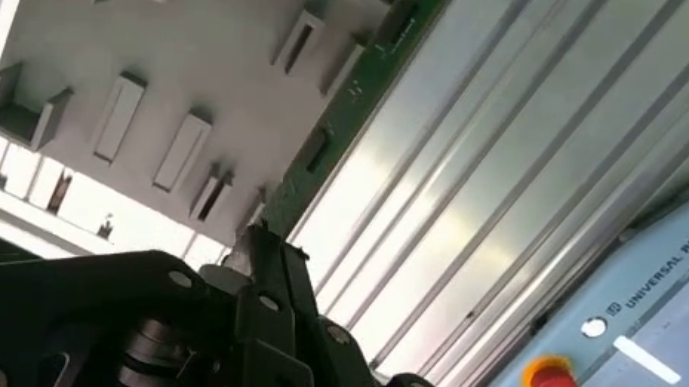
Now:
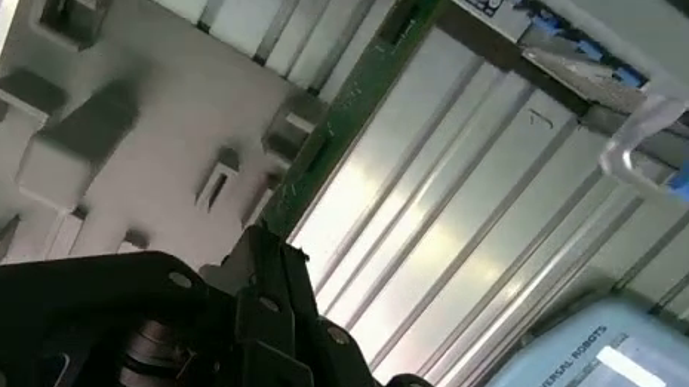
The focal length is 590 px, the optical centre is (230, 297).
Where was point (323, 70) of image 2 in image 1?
out of view
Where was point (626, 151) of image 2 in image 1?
out of view
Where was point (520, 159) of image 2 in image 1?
[633, 20]
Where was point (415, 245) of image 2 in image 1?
[507, 127]
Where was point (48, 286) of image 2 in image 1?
on the gripper
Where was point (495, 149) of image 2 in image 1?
[606, 7]
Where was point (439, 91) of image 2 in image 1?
out of view
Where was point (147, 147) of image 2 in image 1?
[218, 4]
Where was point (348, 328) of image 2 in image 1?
[427, 228]
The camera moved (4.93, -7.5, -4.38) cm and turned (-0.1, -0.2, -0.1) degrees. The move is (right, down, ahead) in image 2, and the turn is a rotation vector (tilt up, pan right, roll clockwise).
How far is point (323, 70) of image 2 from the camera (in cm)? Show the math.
In image 1: out of view, so can't triangulate
Depth by eye ≈ 37.1 cm
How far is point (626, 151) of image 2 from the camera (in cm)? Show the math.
In image 1: out of view, so can't triangulate
Depth by eye ≈ 25.5 cm
